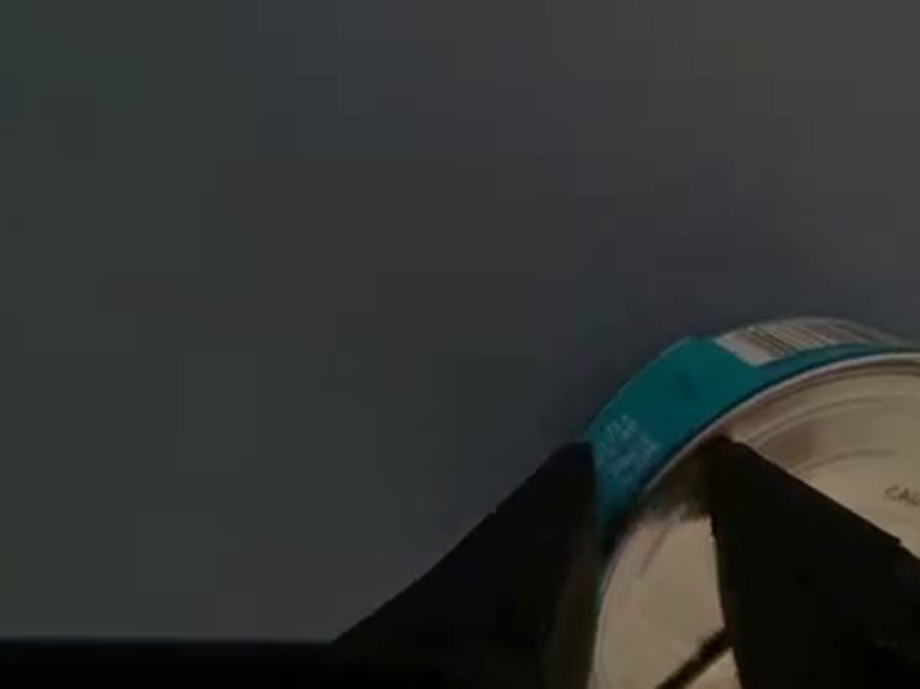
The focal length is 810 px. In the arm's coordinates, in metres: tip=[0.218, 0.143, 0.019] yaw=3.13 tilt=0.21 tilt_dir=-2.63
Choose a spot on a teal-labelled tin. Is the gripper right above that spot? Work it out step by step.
Teal-labelled tin: at (715, 373)
Spot straight below the gripper: (660, 467)
Error right in the image ≈ 0.011 m
Error up in the image ≈ 0.011 m
Image right, in the arm's axes = (cos(yaw), sin(yaw)) = (cos(3.13), sin(3.13)) = (-1.000, 0.012)
Image up, in the arm's axes = (-sin(yaw), cos(yaw)) = (-0.012, -1.000)
Move = error right · image right + error up · image up = 0.011 · (-1.000, 0.012) + 0.011 · (-0.012, -1.000) = (-0.011, -0.011) m
Target = tip + move = (0.218, 0.143) + (-0.011, -0.011) = (0.207, 0.132) m
Length of the move = √((-0.011)² + (-0.011)²) = 0.016 m
Lined up (within 0.02 m)? 0.016 < 0.02, so yes
